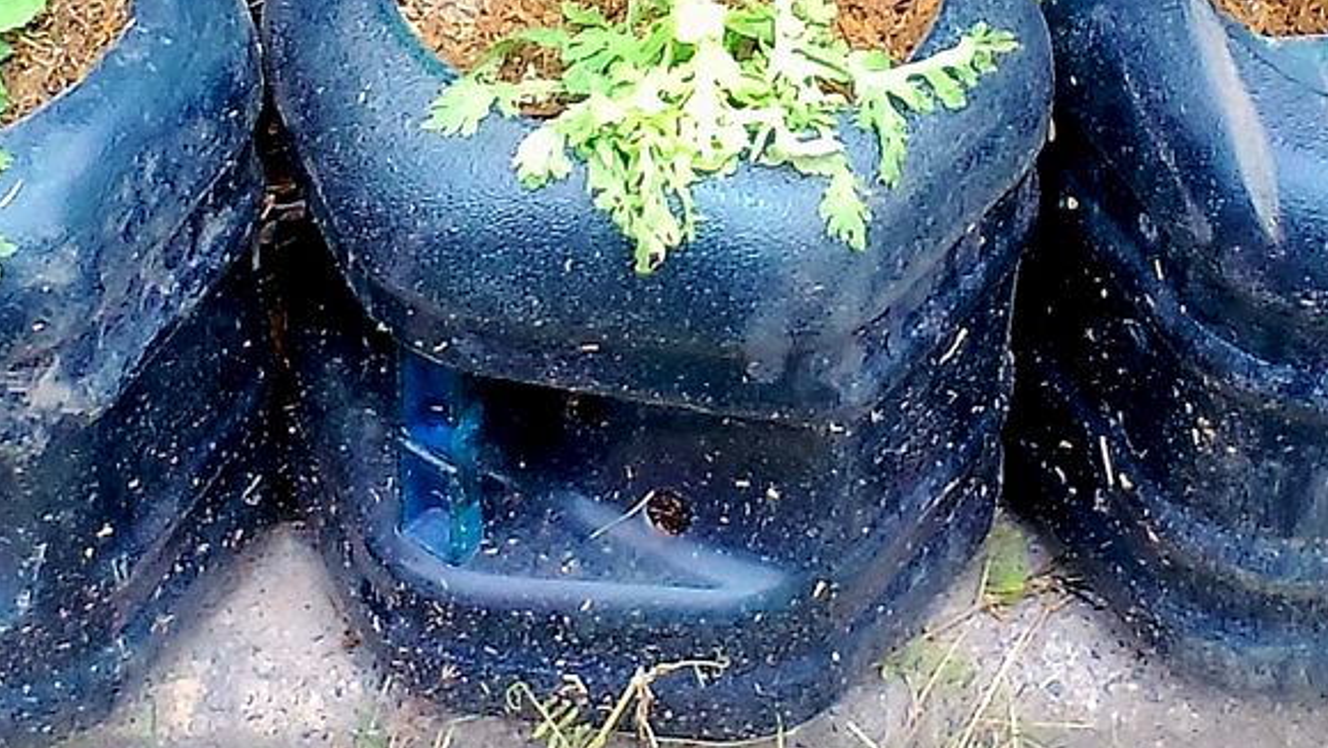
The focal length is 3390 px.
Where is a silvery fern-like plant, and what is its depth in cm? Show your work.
Location: (707, 97)
Edges: (427, 113), (1017, 42)
Span in the image = sqrt((1017 - 427)**2 + (113 - 42)**2) = 594 px
Actual span ~ 20.2 cm
Depth = focal length * actual span / span in the image = 3390 * 20.2 / 594 = 115.3 cm
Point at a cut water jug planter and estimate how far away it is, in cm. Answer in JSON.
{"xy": [652, 386], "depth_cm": 118.5}
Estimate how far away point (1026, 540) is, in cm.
140.6
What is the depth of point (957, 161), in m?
1.170
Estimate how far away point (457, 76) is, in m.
1.173
